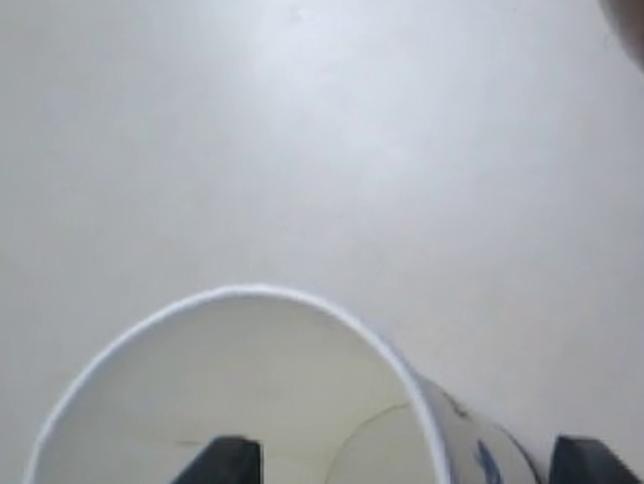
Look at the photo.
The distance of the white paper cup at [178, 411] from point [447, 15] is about 12.8 centimeters.
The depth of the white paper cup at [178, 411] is 16.6 centimeters.
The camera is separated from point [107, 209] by 27.7 centimeters.
